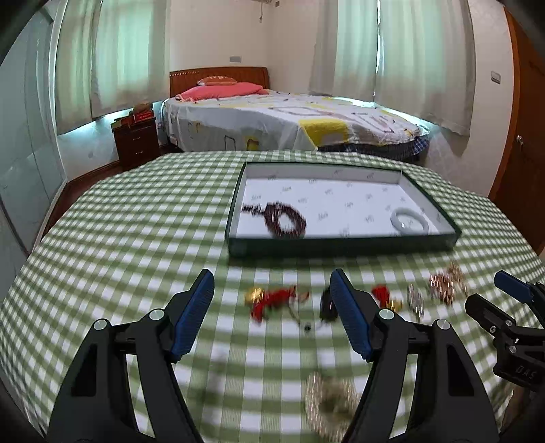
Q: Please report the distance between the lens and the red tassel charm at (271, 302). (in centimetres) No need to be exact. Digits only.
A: 17
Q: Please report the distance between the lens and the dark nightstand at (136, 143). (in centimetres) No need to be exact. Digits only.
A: 160
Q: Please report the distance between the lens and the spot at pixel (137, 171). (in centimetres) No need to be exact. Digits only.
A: 44
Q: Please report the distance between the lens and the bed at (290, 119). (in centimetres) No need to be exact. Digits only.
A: 57
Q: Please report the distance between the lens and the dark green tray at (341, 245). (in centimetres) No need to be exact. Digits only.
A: 21
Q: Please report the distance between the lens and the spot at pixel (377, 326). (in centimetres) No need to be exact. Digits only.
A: 7
